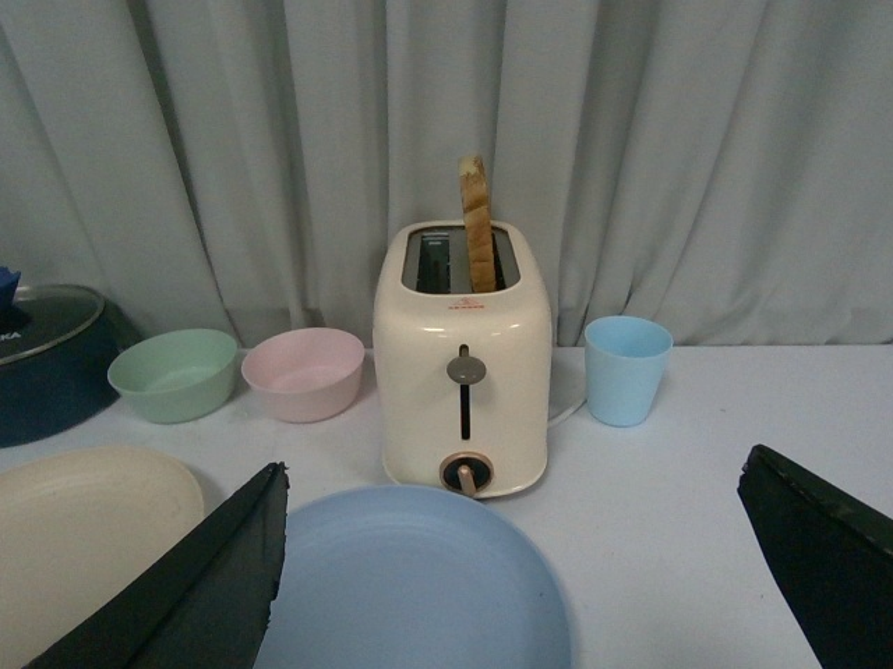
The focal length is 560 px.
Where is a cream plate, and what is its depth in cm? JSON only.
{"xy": [88, 514], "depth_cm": 42.1}
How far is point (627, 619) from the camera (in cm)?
35.0
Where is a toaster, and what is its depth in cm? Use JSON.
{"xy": [463, 356], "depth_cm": 35.2}
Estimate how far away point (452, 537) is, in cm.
38.9
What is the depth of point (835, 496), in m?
0.08
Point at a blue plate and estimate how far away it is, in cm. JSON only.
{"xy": [408, 577], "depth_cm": 36.8}
